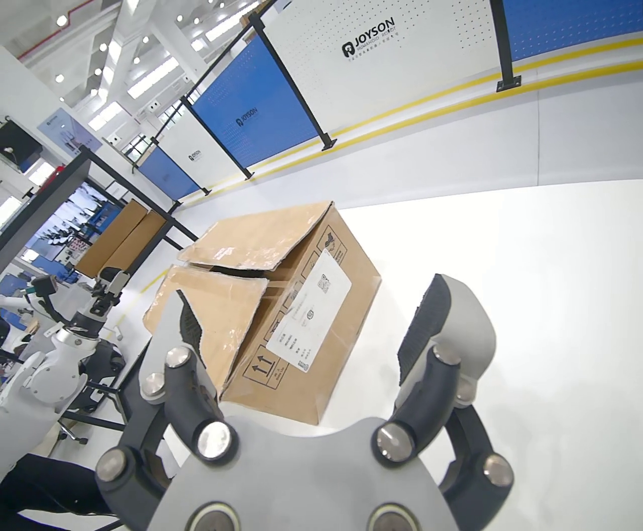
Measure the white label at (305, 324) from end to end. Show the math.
Physical span ~ 12.3 cm
Opposite edges: (285, 360), (340, 267)
Apparent span = sqrt((340 - 285)**2 + (360 - 267)**2) = 108 px
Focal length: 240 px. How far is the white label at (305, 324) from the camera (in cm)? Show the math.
Depth = focal length * physical span / apparent span = 240 * 12.3 / 108 = 27.3 cm
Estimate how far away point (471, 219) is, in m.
0.36
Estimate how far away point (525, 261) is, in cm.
28.6
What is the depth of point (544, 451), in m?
0.19
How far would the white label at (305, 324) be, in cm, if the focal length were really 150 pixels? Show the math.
Depth = focal length * physical span / apparent span = 150 * 12.3 / 108 = 17.1 cm
